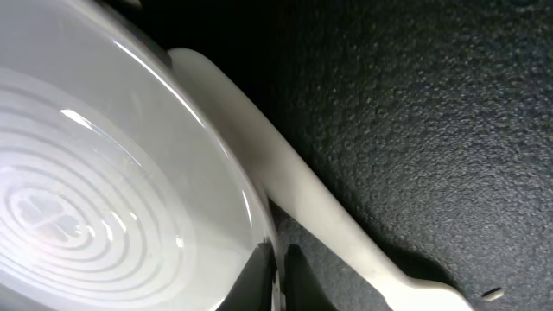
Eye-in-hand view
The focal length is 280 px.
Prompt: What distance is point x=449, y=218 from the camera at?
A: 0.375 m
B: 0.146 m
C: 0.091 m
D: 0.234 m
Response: C: 0.091 m

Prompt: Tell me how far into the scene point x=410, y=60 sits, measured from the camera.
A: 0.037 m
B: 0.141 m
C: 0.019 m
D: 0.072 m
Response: D: 0.072 m

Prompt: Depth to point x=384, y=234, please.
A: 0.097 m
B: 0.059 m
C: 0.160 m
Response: A: 0.097 m

